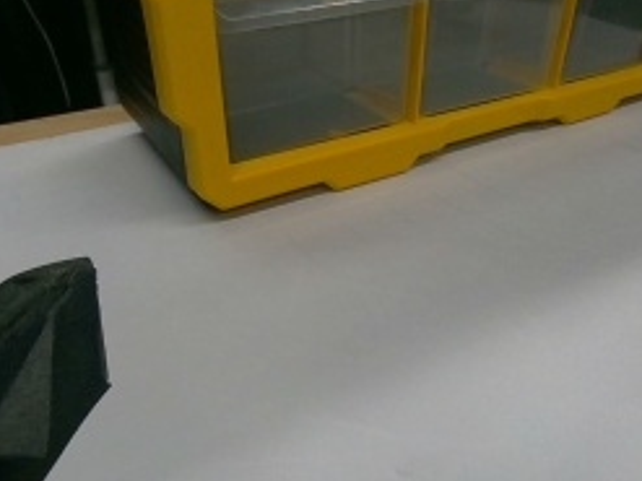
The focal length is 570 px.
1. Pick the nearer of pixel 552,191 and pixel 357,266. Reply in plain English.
I'd say pixel 357,266.
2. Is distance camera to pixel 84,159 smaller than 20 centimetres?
No
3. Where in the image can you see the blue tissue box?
The camera can't see the blue tissue box from here.
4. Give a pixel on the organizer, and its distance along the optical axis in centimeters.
396,58, 31.2 centimetres
